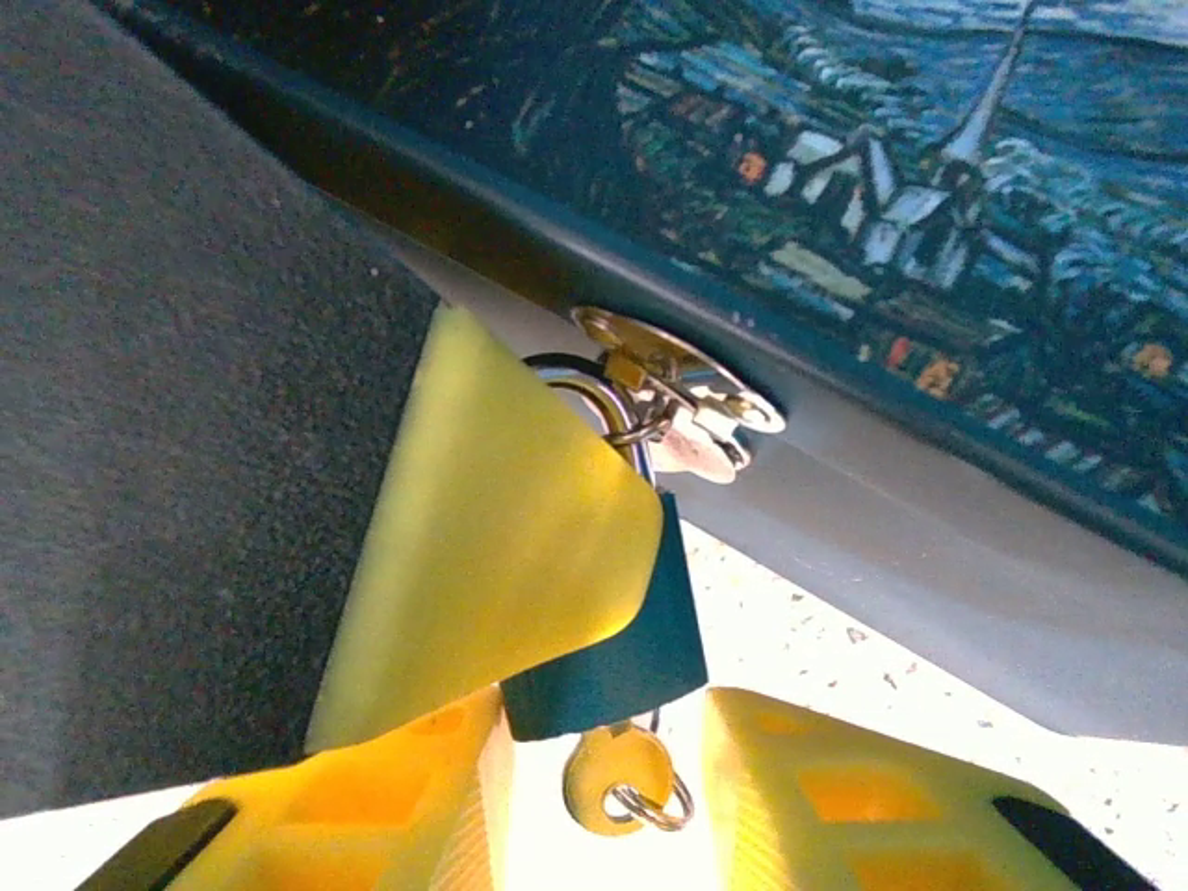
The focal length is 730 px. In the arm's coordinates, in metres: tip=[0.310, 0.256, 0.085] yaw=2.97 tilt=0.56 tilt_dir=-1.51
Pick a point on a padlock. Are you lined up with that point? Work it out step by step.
Padlock: pixel (645, 667)
Spot straight below the gripper: (607, 722)
Offset right in the picture ≈ 0.006 m
Offset up in the picture ≈ 0.009 m
Picture right, in the arm's axes = (cos(yaw), sin(yaw)) = (cos(2.97), sin(2.97)) = (-0.985, 0.171)
Picture up, in the arm's axes = (-sin(yaw), cos(yaw)) = (-0.171, -0.985)
Move = offset right × picture right + offset up × picture up = 0.006 × (-0.985, 0.171) + 0.009 × (-0.171, -0.985) = (-0.007, -0.008) m
Target = tip + move = (0.310, 0.256) + (-0.007, -0.008) = (0.303, 0.248) m
Length of the move = √((-0.007)² + (-0.008)²) = 0.011 m
Lined up (within 0.02 m)? 0.011 < 0.02, so yes
